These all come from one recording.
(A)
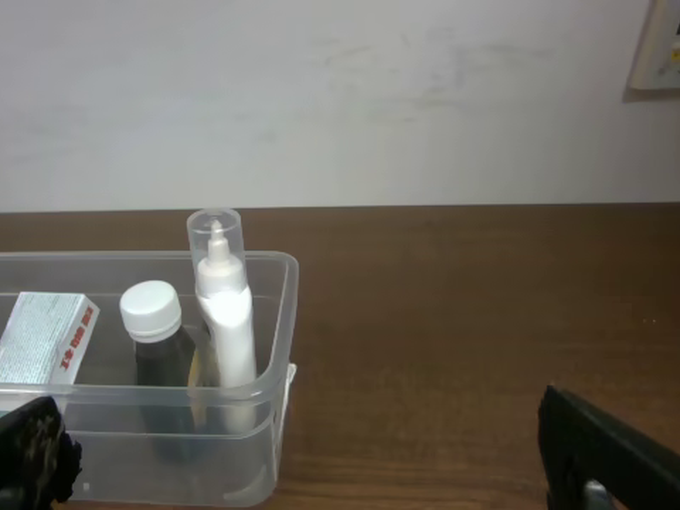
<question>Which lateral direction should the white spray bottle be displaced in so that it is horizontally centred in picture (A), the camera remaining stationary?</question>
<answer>right</answer>
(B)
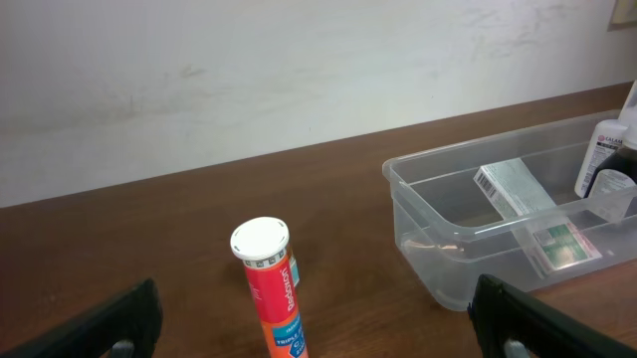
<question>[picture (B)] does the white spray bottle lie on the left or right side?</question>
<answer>right</answer>
